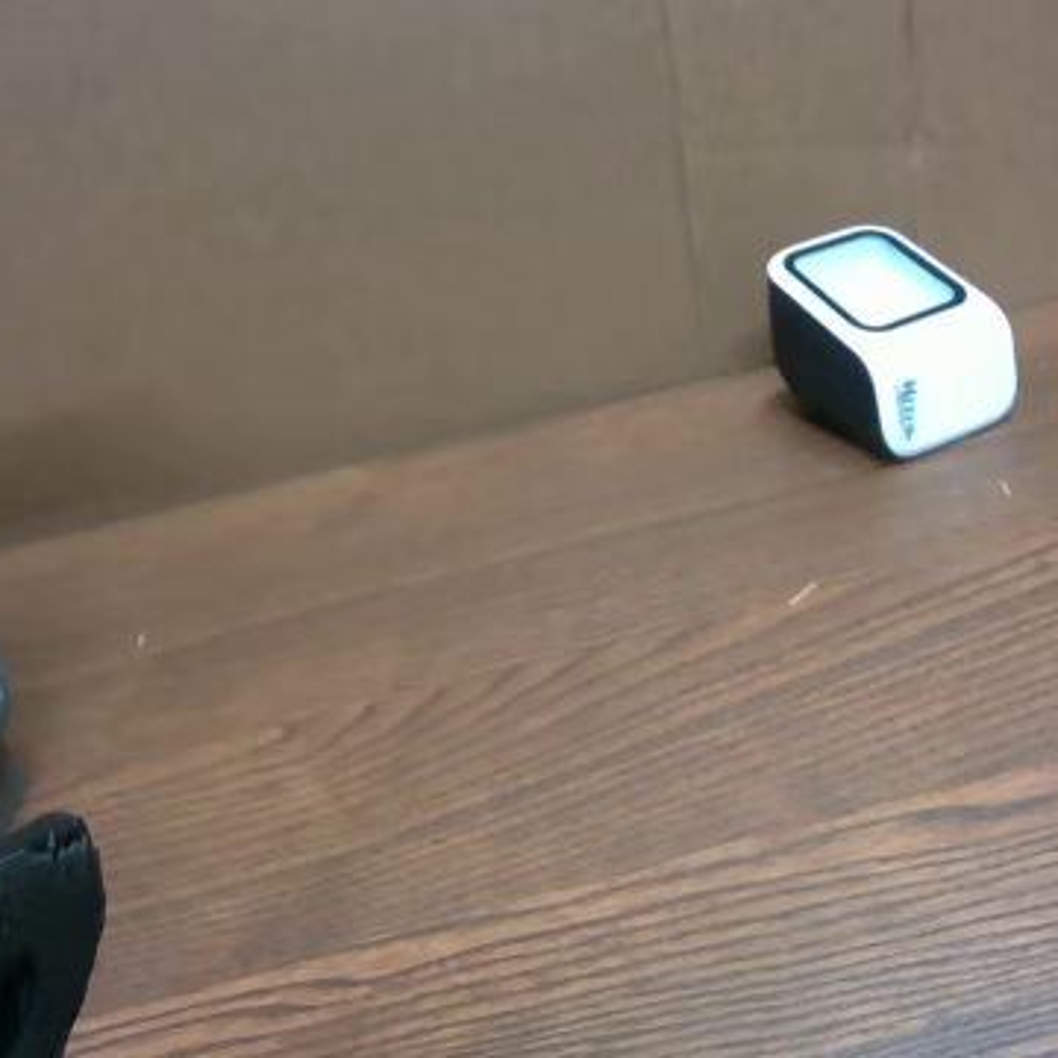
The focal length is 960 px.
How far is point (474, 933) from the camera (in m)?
0.294
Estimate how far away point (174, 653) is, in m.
0.466
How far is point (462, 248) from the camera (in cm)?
58.3
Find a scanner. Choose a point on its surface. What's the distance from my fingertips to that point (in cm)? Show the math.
Where the fingertips would meet: at (582, 869), depth: about 9.5 cm
Scanner: at (897, 336), depth: about 47.7 cm
Ahead = object depth - fingertip depth = 47.7 - 9.5 = 38.2 cm
Right of the fingertips: about 15.4 cm
Down from the fingertips: about -13.2 cm
Distance = sqrt(ahead^2 + right^2 + down^2) = sqrt(38.2^2 + 15.4^2 + (-13.2)^2) = 43.3 cm
